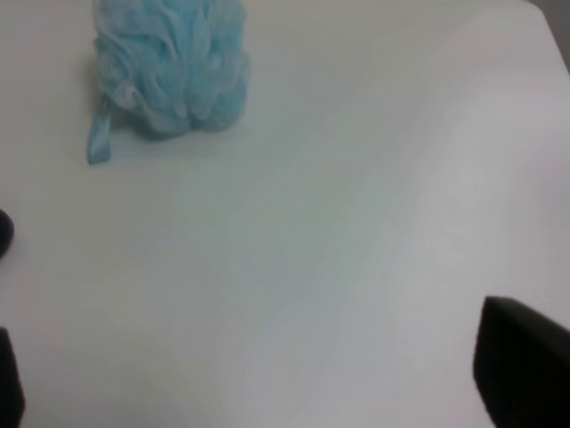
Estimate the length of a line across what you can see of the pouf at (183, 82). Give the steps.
Physical span ≈ 11.4 cm
Endpoints: (97, 82), (248, 82)
Span in the image = 248 - 97 = 151 px
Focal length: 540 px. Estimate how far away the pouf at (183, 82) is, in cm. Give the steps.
Distance = focal length · physical span / span in the image = 540 · 11.4 / 151 = 40.8 cm
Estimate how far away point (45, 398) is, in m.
0.34
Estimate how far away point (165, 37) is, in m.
0.39
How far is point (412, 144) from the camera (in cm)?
47.0
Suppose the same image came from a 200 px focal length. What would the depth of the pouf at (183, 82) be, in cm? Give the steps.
Distance = focal length · physical span / span in the image = 200 · 11.4 / 151 = 15.1 cm
